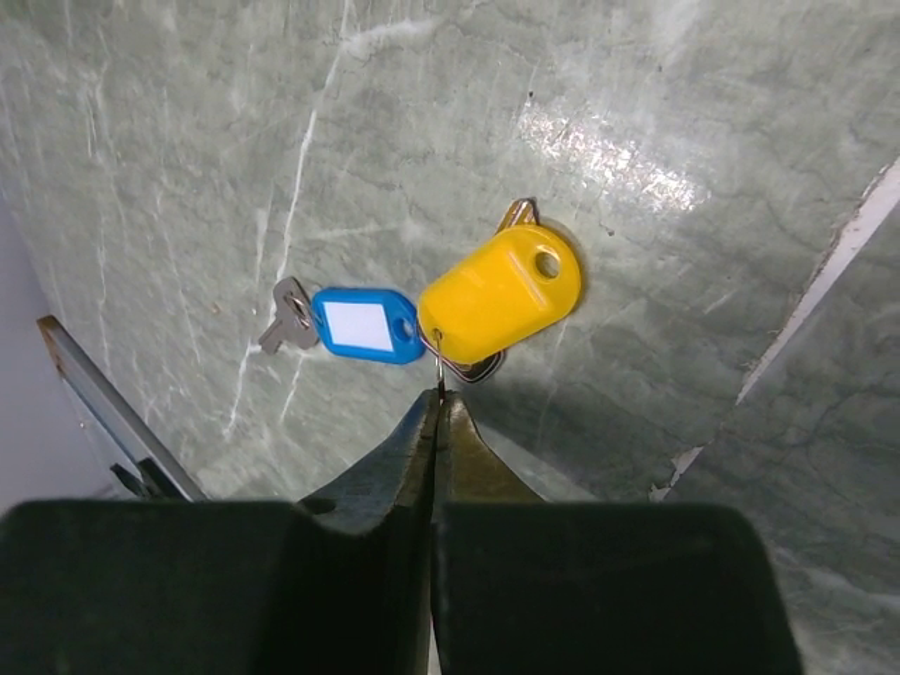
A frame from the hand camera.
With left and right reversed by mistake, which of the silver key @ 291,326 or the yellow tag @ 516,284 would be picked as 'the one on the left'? The yellow tag.
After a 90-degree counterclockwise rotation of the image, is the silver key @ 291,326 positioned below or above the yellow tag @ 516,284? Below.
